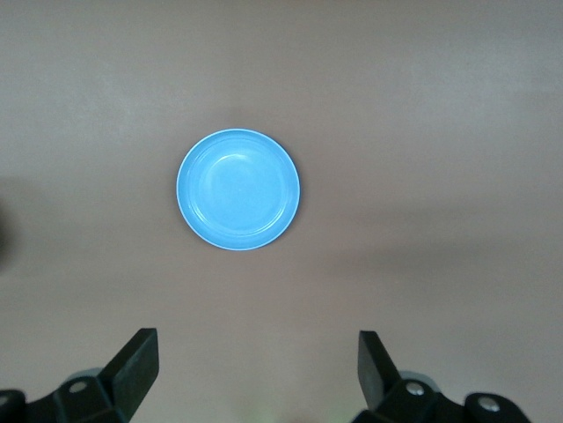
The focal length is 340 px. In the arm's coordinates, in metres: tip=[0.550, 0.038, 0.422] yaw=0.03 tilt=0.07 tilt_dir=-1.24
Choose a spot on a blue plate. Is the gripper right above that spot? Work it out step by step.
Blue plate: pixel (237, 184)
Where the gripper would land: (269, 204)
Offset right in the picture ≈ -0.052 m
Offset up in the picture ≈ 0.033 m
Picture right, in the arm's axes = (cos(yaw), sin(yaw)) = (cos(0.03), sin(0.03)) = (1.000, 0.030)
Picture up, in the arm's axes = (-sin(yaw), cos(yaw)) = (-0.030, 1.000)
Move = offset right · picture right + offset up · picture up = -0.052 · (1.000, 0.030) + 0.033 · (-0.030, 1.000) = (-0.053, 0.031) m
Target = tip + move = (0.550, 0.038) + (-0.053, 0.031) = (0.497, 0.069) m
Distance to move = √((-0.053)² + 0.031²) = 0.061 m
Lined up (within 0.02 m)? 0.061 ≥ 0.02, so no
